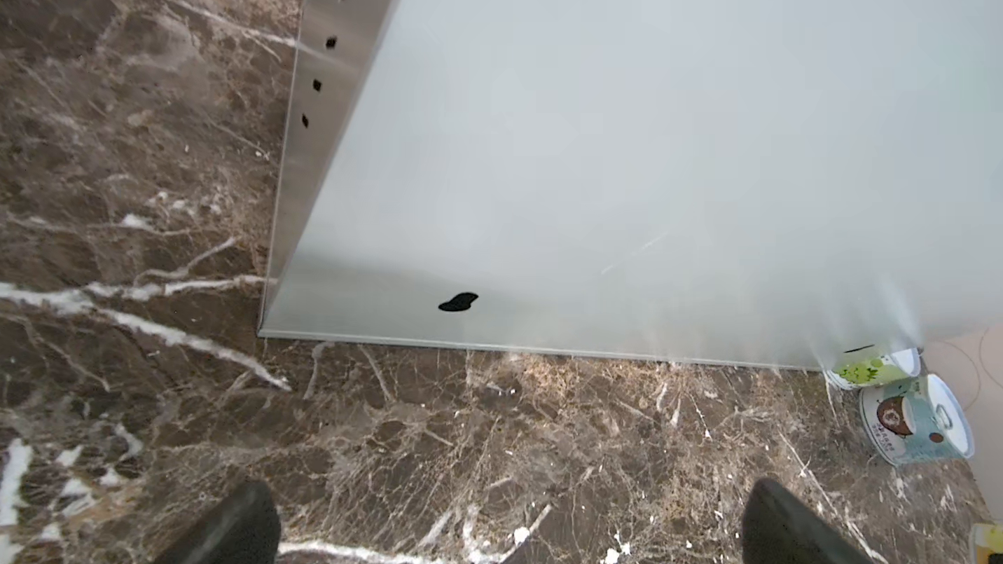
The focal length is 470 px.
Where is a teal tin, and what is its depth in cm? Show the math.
Position in the image: (912, 414)
Opposite edges: (867, 433), (963, 413)
Size in the image = √((963 − 867)² + (433 − 413)²) = 98 px
Real size ≈ 9.5 cm
Depth = focal length × real size / size in the image = 470 × 9.5 / 98 = 45.6 cm
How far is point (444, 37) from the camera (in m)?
0.090
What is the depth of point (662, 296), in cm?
23.4
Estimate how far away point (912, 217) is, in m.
0.183
